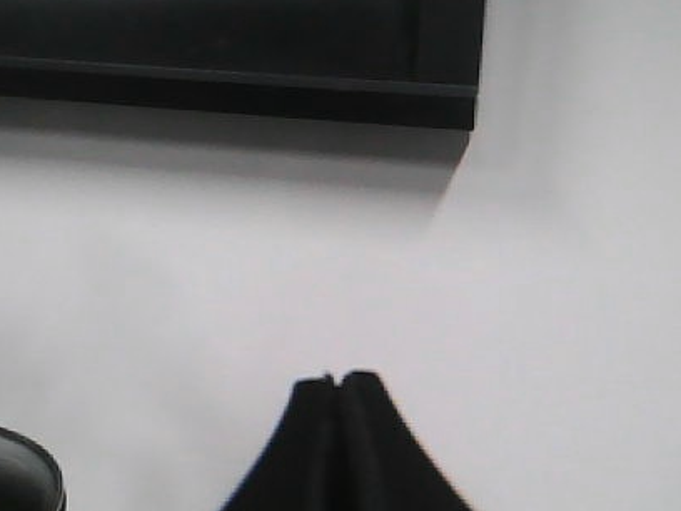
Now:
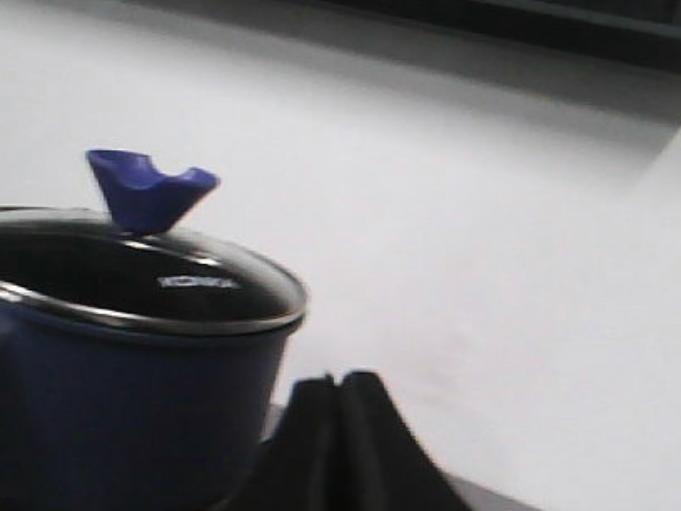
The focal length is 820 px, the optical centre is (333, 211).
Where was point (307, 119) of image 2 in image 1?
[73, 221]
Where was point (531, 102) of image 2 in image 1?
[303, 167]
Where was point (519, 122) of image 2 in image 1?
[296, 190]
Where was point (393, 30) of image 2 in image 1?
[144, 113]
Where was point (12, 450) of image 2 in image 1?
out of view
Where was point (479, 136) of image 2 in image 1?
[259, 210]
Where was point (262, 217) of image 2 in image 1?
[48, 335]
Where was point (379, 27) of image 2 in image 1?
[129, 111]
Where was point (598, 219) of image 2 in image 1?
[394, 275]
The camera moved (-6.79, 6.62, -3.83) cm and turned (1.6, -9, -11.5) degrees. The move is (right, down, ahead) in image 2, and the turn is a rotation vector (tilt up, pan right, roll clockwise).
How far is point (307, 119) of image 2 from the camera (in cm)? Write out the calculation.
In image 1: (73, 221)
Lens distortion: small
Without the rotation = (73, 221) rotated by (-1.6, 9, 11.5) degrees = (209, 205)
Shift in x = 209 - 307 = -98 px
Pixels from centre = 209 - 333 = -124 px
Depth = (focal length * move right - pixels from centre * move ahead) / shift = (820 * (-6.79) - (-124) * (-3.83)) / (-98) = (-5567.8 - 474.92) / (-98) = -6042.72 / (-98) = 61.7 cm
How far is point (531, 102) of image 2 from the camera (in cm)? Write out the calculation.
In image 1: (303, 167)
Lens distortion: small
Without the rotation = (303, 167) rotated by (-1.6, 9, 11.5) degrees = (439, 197)
Shift in y = 197 - 102 = 95 px
Pixels from centre = 197 - 211 = -14 px
Depth = (focal length * move down - pixels from centre * move ahead) / shift = (820 * 6.62 - (-14) * (-3.83)) / 95 = (5428.4 - 53.62) / 95 = 5374.78 / 95 = 56.6 cm
